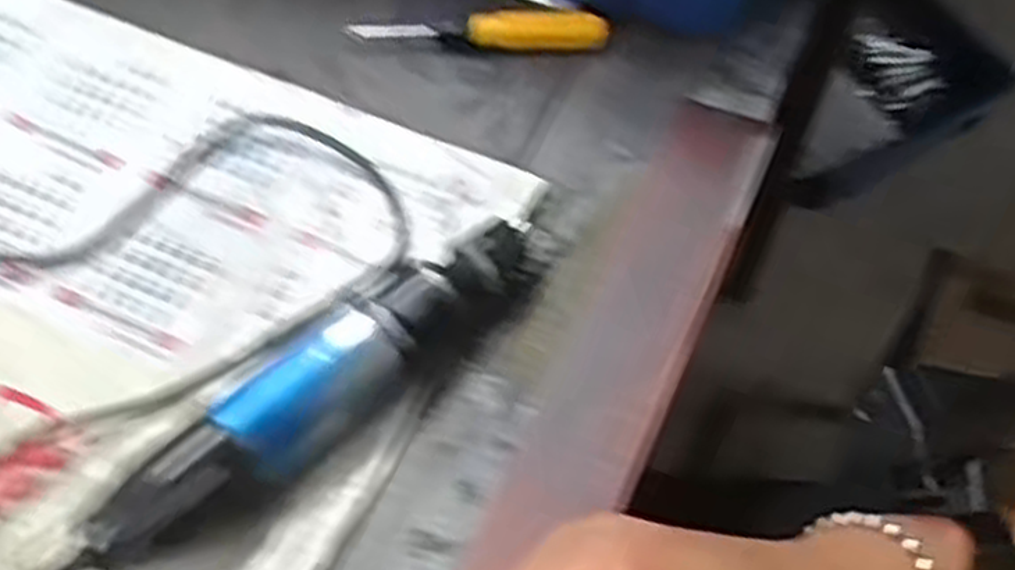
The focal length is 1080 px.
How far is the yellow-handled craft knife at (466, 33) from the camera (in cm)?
53.0
